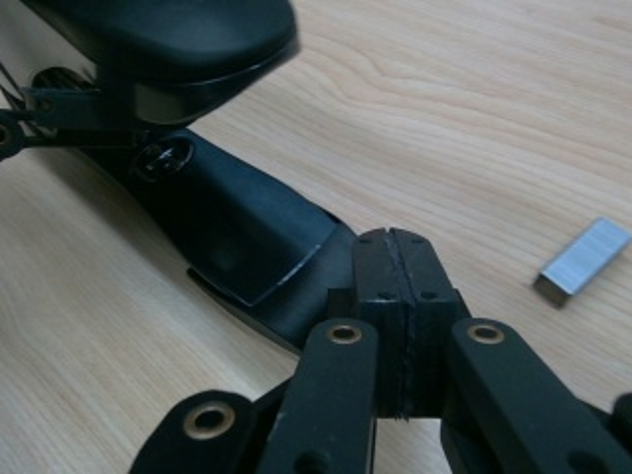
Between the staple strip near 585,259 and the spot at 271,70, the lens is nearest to the spot at 271,70.
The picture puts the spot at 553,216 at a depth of 15.9 cm.
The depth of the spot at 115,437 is 13.8 cm.
